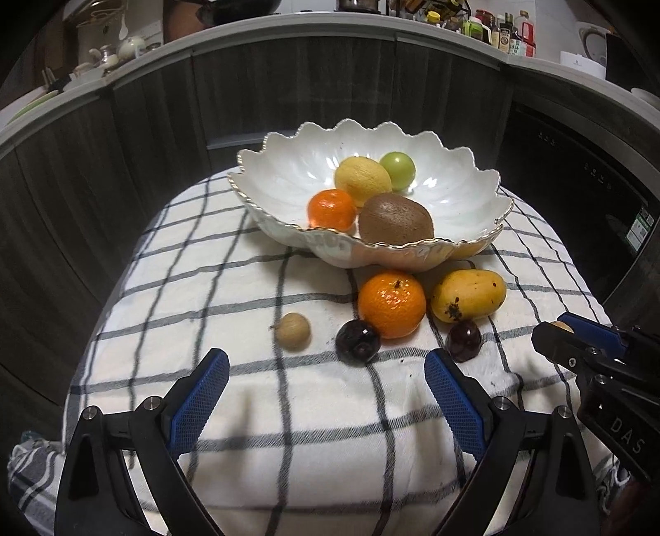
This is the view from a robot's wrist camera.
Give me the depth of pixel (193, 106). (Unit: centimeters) ~58.6 cm.
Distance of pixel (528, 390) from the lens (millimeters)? ~135 mm.
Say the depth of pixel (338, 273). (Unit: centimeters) ~21.7 cm.
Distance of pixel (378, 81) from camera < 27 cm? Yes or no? No.
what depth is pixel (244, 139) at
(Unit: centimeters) ~69.8 cm.
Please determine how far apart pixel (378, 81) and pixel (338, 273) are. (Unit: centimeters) ~67.9 cm.
